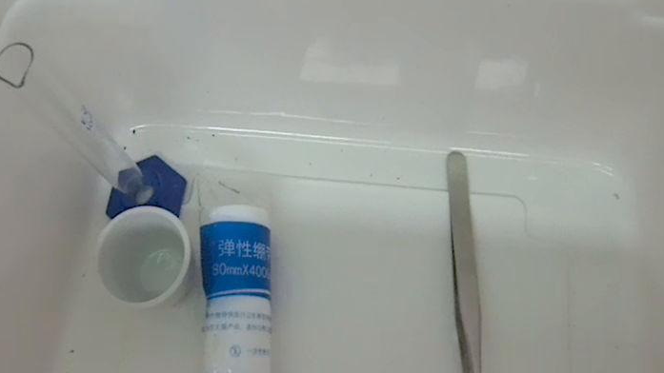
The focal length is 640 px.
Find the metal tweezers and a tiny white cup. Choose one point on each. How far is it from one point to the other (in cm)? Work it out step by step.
Metal tweezers: at (466, 292), depth ≈ 31.0 cm
Tiny white cup: at (142, 248), depth ≈ 30.4 cm
Gap in the image plane ≈ 15.7 cm
Depth gap = 31.0 - 30.4 = 0.6 cm
Total distance = √(gap in the image plane² + depth gap²) = √(15.7² + 0.6²) = 15.7 cm
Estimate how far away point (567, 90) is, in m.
0.28
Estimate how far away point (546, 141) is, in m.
0.32
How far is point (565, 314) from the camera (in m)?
0.30
